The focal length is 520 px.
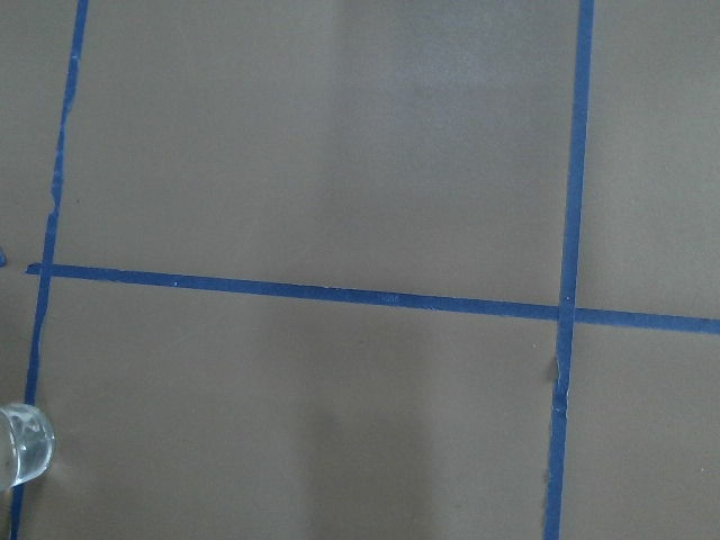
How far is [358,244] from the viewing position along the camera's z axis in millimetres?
381

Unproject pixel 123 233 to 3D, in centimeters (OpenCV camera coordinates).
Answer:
(-18.8, -2.7, 41.0)

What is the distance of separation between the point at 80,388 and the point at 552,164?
392 mm

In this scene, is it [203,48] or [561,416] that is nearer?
[561,416]

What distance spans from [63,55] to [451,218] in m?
0.346

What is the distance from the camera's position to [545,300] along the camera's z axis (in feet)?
1.176

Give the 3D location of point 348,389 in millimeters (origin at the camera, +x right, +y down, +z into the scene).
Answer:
(-10, 87, 374)

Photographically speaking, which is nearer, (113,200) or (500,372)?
(500,372)

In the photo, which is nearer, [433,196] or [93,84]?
[433,196]

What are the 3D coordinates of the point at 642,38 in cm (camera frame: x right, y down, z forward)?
(19.6, -16.0, 36.1)

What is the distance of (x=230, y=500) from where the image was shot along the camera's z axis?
0.381m

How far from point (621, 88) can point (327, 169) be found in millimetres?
213

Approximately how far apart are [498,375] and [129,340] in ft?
0.911

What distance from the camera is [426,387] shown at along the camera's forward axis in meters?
0.366

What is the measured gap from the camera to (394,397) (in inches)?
14.52

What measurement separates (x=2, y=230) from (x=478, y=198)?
1.255 feet

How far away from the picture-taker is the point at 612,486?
344 millimetres

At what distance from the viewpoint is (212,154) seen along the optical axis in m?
0.403

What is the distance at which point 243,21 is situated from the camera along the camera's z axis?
16.03 inches

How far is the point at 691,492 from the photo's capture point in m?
0.337

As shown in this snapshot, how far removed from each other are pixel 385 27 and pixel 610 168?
19.2 cm
